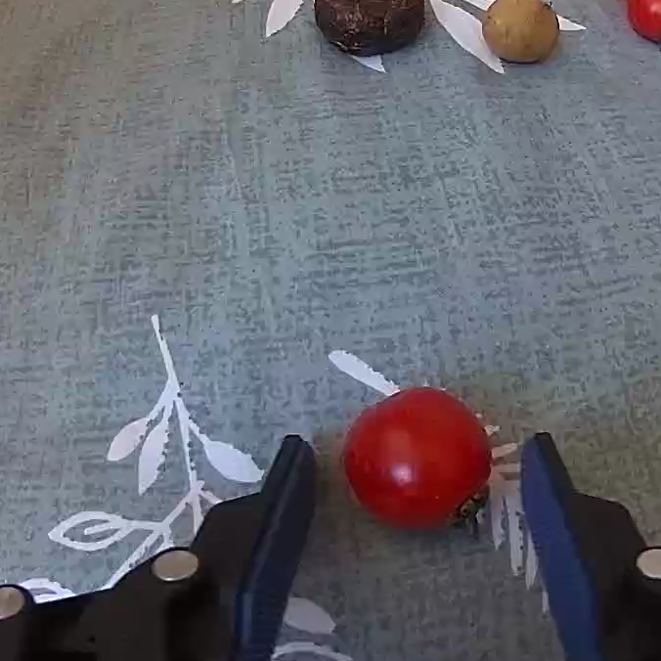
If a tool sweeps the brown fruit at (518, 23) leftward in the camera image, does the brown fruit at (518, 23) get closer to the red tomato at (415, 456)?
yes
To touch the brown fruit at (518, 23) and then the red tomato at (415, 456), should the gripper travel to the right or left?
left
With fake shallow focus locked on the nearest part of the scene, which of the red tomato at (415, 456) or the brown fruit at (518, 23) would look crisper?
the red tomato
